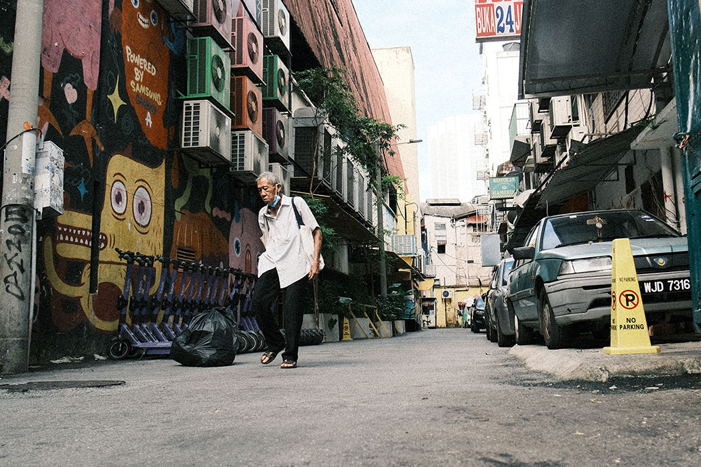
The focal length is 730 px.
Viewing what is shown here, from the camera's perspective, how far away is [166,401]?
4.38 m

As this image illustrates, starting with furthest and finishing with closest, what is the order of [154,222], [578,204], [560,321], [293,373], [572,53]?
[578,204] > [154,222] > [572,53] > [560,321] > [293,373]

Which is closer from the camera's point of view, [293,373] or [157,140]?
[293,373]

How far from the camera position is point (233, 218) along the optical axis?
15125 millimetres

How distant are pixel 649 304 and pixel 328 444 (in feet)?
16.0

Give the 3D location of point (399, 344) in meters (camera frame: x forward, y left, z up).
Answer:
(14.93, -1.04, -2.27)

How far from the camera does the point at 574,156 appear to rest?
44.5 ft

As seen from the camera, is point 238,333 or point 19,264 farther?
point 238,333

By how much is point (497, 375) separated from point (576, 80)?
17.2 feet

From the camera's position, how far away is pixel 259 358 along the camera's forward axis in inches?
378

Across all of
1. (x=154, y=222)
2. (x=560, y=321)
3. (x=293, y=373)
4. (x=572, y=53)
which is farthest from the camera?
(x=154, y=222)

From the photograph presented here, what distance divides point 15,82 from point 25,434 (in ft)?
16.3

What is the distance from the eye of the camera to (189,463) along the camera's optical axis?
2.49 metres

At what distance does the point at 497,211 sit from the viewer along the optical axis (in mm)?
51226

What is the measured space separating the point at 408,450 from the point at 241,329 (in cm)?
1054

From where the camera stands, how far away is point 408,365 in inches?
283

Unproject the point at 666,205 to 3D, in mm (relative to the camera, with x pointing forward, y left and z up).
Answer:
(12142, -5464, 482)

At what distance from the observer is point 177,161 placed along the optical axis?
12332 millimetres

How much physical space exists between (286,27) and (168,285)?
28.4 ft

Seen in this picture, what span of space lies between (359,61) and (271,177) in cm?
2674

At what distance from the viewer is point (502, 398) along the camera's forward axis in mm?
3934

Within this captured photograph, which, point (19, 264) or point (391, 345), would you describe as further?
point (391, 345)

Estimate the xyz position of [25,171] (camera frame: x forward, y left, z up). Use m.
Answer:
(7.19, 3.06, 0.59)
